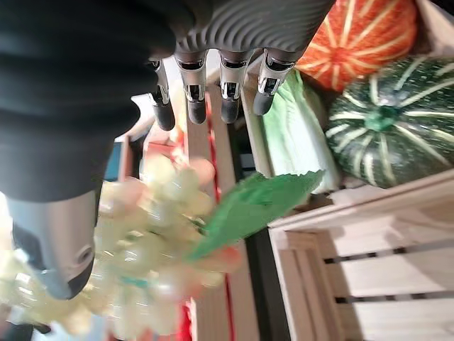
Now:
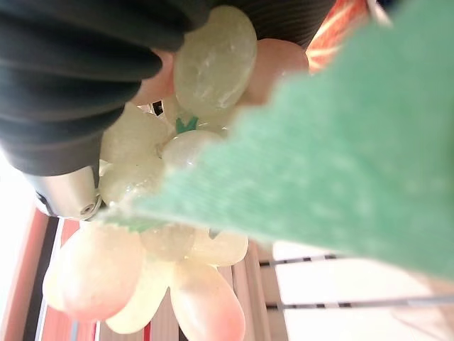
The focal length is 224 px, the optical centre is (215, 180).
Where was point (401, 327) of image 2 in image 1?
out of view
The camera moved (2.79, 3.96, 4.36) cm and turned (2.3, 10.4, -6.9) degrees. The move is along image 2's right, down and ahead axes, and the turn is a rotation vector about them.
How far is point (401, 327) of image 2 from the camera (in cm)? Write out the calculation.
Same point in image 1: out of view, so can't triangulate
Estimated depth ~ 34.4 cm
